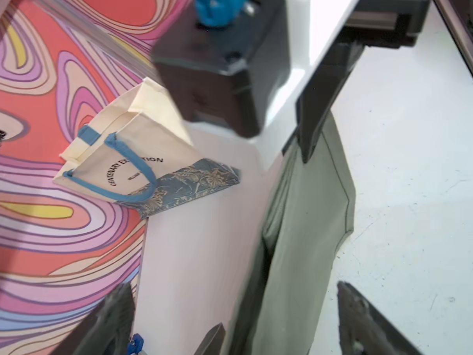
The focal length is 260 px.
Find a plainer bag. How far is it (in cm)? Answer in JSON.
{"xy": [134, 162], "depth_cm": 48.9}
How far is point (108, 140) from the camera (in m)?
0.45
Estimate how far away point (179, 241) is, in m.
0.61
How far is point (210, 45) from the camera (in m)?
0.07
